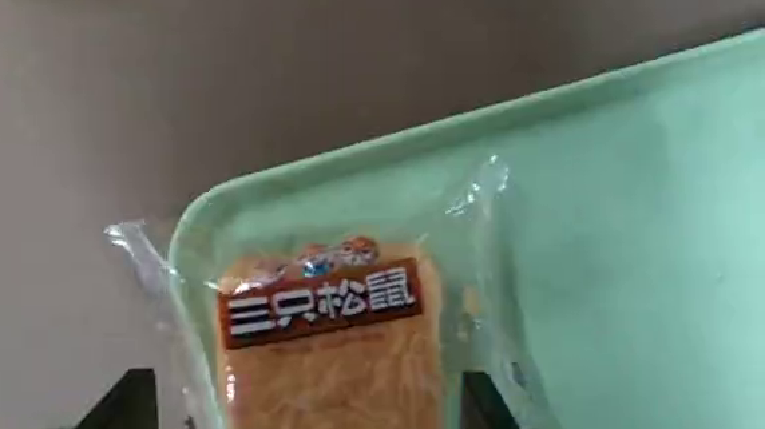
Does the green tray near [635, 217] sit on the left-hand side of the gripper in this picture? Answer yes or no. No.
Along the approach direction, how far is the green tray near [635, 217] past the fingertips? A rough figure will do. 6 cm.
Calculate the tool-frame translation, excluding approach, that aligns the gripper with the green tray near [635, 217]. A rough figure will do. 12 cm right, then 4 cm up.
